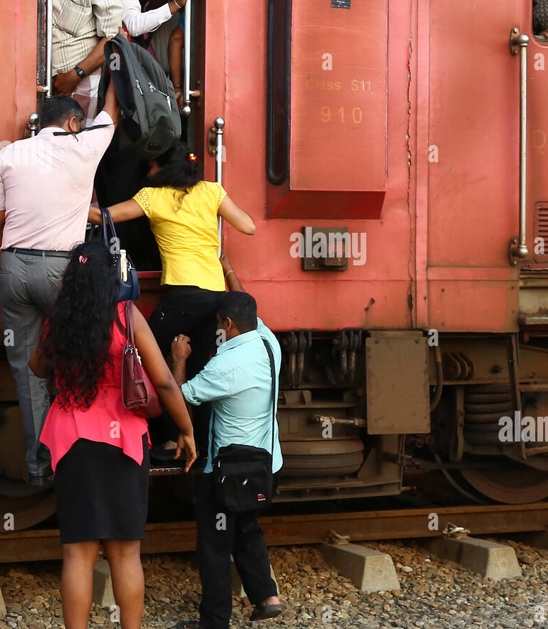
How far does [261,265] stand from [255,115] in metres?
0.75

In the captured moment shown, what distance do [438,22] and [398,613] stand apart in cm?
307

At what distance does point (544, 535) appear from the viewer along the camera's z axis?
13.7m

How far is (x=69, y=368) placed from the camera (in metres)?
8.63

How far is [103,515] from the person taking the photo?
8662 millimetres

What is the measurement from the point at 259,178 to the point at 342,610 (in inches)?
85.7

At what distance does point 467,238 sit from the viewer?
12264 millimetres

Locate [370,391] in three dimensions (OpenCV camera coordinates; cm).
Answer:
(49, 39, 1191)

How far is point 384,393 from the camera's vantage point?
11951 millimetres

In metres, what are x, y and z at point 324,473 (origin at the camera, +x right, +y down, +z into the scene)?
(0.26, 0.83, 12.25)

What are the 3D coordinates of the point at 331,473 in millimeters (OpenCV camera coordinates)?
(305, 836, 12307)

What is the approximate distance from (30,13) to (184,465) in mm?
2442

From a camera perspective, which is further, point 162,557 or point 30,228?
point 162,557

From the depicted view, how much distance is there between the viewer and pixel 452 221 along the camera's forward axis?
12234mm

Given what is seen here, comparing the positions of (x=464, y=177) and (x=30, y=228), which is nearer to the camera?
(x=30, y=228)

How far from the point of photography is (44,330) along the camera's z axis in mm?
9041

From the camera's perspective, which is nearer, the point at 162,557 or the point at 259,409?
the point at 259,409

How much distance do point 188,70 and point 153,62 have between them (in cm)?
58

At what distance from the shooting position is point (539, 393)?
13.4 m

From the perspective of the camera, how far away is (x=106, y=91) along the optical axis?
35.9 feet

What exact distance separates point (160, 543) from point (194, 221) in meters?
2.20
